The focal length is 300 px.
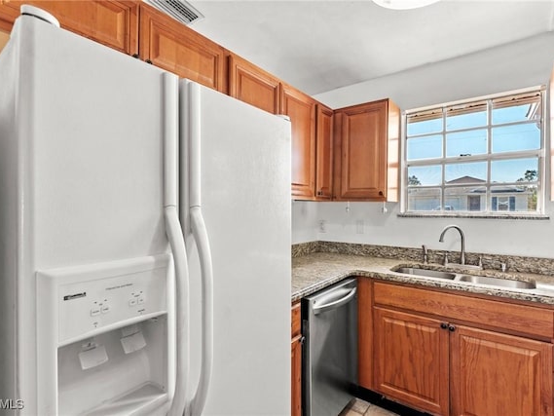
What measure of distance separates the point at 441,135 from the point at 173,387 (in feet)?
9.05

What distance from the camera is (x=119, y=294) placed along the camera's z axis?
622 millimetres

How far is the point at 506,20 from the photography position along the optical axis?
202 centimetres

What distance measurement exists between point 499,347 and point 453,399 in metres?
0.44

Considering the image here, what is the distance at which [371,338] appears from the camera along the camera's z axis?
214 cm

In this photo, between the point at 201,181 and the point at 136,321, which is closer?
the point at 136,321

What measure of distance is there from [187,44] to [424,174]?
221 cm

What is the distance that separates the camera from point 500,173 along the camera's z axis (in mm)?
2404

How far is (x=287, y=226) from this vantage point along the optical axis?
1.16 metres

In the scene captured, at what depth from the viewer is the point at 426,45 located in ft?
7.49

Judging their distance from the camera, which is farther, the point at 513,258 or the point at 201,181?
the point at 513,258

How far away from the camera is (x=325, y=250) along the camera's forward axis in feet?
10.2

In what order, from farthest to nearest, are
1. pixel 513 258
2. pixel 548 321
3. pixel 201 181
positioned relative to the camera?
pixel 513 258 > pixel 548 321 > pixel 201 181

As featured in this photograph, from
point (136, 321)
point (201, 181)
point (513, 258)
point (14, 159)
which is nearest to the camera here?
point (14, 159)

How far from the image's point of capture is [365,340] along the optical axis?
2154 millimetres

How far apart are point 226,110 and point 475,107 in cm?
244

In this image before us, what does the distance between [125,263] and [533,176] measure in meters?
2.76

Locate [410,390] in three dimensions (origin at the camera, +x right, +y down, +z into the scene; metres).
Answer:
(0.86, 1.18, 1.99)

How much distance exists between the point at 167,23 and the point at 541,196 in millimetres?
2634

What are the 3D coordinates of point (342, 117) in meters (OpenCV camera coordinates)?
(0.57, -0.80, 2.69)

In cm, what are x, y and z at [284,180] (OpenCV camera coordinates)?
(3, -10, 114)

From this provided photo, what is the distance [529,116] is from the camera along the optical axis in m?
2.30

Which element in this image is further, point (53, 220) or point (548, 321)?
point (548, 321)
